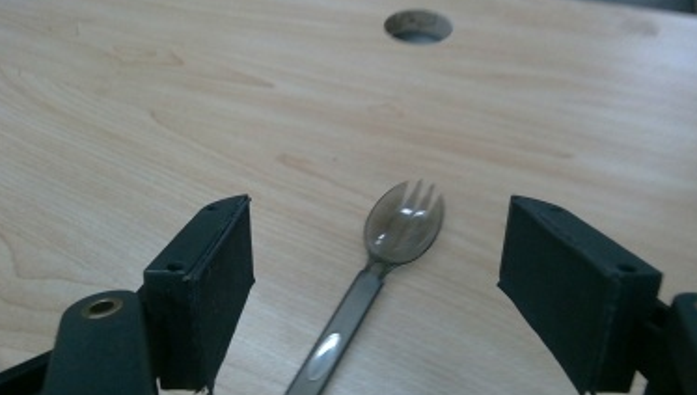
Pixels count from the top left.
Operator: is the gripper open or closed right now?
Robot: it's open
Operator: Which is the more faraway one, the spot at pixel x=653, y=276 or the spork located at x=405, y=217?
Robot: the spork located at x=405, y=217
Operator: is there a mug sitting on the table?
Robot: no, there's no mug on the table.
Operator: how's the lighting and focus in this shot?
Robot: a bit dim and slightly soft
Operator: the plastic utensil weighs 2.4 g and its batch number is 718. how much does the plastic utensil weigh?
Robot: the plastic utensil weighs 2.4 g.
Operator: Camera distance of the spot at pixel x=479, y=276? [mm]
Robot: 168 millimeters
